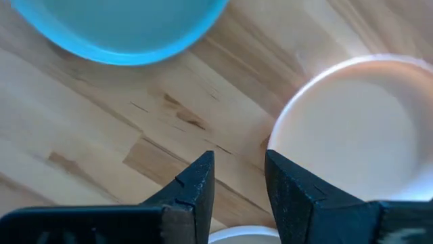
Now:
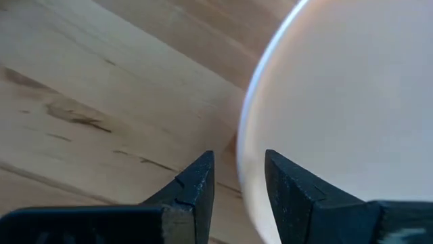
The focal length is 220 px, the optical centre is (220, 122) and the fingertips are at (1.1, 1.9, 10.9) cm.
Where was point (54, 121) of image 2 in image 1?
[179, 120]
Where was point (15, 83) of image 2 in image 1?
[167, 100]
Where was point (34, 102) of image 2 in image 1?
[172, 110]
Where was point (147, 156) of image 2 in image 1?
[218, 144]
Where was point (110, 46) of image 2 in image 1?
[215, 89]
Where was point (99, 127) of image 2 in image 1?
[199, 126]
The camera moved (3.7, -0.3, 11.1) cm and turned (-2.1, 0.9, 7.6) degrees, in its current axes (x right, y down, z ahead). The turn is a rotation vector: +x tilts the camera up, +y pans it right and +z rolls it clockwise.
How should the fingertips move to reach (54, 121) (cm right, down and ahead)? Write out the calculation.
Match in image 1: (179, 120)
Lens distortion: small
Without the rotation = (179, 120) rotated by (2.1, -0.9, -7.6) degrees = (175, 118)
Disparity in x = 175 - 54 = 121 px
Pixels from centre = 175 - 220 = -45 px
Depth = (focal length * move right - pixels from centre * move ahead) / disparity = (220 * 3.7 - (-45) * 11.1) / 121 = (814 - (-499.5)) / 121 = 1313.5 / 121 = 10.9 cm
Right of the camera ~ -8.4 cm
Down from the camera ~ -0.1 cm
Offset = (right, down, depth) - fingertips = (-8.4, -0.1, 10.9) - (1.1, 1.9, 10.9) = (-9.5, -2.0, 0.0) cm
Between the fingers? no
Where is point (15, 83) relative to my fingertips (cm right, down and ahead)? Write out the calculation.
Match in image 1: (167, 100)
Lens distortion: small
Without the rotation = (167, 100) rotated by (2.1, -0.9, -7.6) degrees = (160, 99)
Disparity in x = 160 - 15 = 145 px
Pixels from centre = 160 - 220 = -60 px
Depth = (focal length * move right - pixels from centre * move ahead) / disparity = (220 * 3.7 - (-60) * 11.1) / 145 = (814 - (-666)) / 145 = 1480 / 145 = 10.2 cm
Right of the camera = (x - centre x) * depth / focal length = (15 - 220) * 10.2 / 220 = -9.5 cm
Down from the camera = (y - centre y) * depth / focal length = (83 - 122) * 10.2 / 220 = -1.8 cm
Offset = (right, down, depth) - fingertips = (-9.5, -1.8, 10.2) - (1.1, 1.9, 10.9) = (-10.6, -3.7, -0.7) cm
Between the fingers? no
